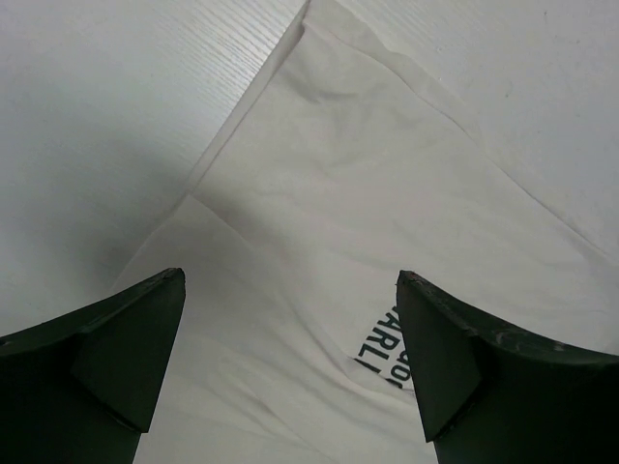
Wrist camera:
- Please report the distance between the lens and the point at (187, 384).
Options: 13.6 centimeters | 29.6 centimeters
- 29.6 centimeters
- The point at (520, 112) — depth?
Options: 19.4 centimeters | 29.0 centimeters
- 29.0 centimeters
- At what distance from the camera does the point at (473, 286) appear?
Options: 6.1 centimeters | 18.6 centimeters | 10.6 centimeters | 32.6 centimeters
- 32.6 centimeters
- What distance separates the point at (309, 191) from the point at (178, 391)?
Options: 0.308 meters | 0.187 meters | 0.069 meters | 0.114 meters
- 0.187 meters
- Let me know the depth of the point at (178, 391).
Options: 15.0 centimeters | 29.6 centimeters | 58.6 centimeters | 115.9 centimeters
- 29.6 centimeters
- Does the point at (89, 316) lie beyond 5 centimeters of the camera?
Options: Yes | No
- Yes
